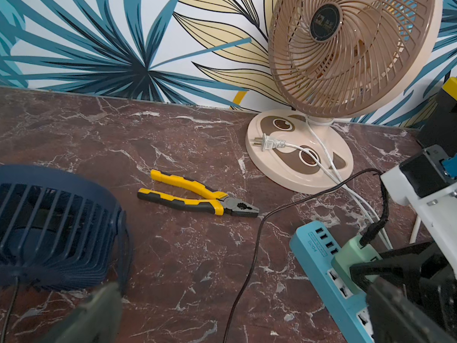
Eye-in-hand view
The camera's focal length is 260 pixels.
1. Compute the x-y correction (end-effector frame, no approach) needed to point the gripper at the desk fan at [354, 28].
It needs 14.6 cm to the right and 6.5 cm up.
2. Relative to my fingertips, how far to the side is the light blue power strip?
9.4 cm to the right, roughly.
3. Quick check: fingertips to the light blue power strip, along the approach axis, how far?
Roughly 18.7 cm ahead of the tips.
4. What distance along the pointing axis separates the jaws from the desk fan?
About 30.1 cm along the axis.
